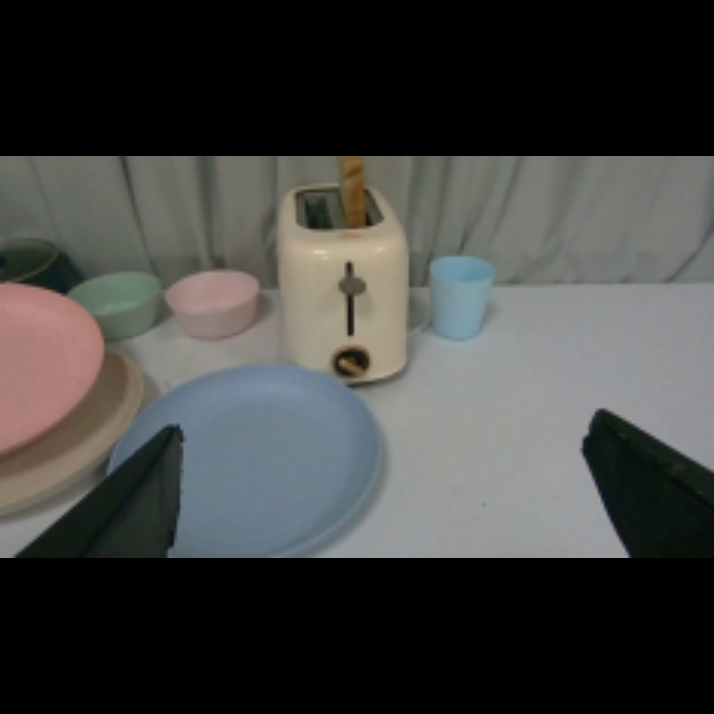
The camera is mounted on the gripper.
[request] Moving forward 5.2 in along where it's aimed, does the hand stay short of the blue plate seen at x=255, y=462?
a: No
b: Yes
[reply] b
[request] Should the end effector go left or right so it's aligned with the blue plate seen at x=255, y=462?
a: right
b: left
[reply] b
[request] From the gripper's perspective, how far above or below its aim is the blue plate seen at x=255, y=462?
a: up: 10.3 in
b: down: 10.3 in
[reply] b
